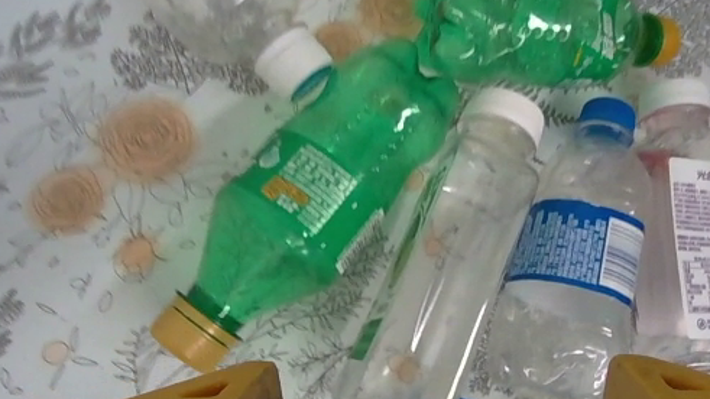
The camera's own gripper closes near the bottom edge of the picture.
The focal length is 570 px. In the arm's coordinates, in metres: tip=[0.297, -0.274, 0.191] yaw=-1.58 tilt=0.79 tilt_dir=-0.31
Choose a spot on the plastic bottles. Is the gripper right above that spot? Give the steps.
Plastic bottles: at (576, 262)
Where the gripper would land: (345, 370)
Error right in the picture ≈ 0.102 m
Error up in the picture ≈ 0.044 m
Picture right, in the arm's axes = (cos(yaw), sin(yaw)) = (cos(-1.58), sin(-1.58)) = (-0.009, -1.000)
Picture up, in the arm's axes = (-sin(yaw), cos(yaw)) = (1.000, -0.009)
Move = error right * picture right + error up * picture up = 0.102 * (-0.009, -1.000) + 0.044 * (1.000, -0.009) = (0.043, -0.102) m
Goal = tip + move = (0.297, -0.274) + (0.043, -0.102) = (0.340, -0.376) m
Distance to move = sqrt(0.043^2 + (-0.102)^2) = 0.111 m
Lined up (within 0.02 m)? 0.111 >= 0.02, so no
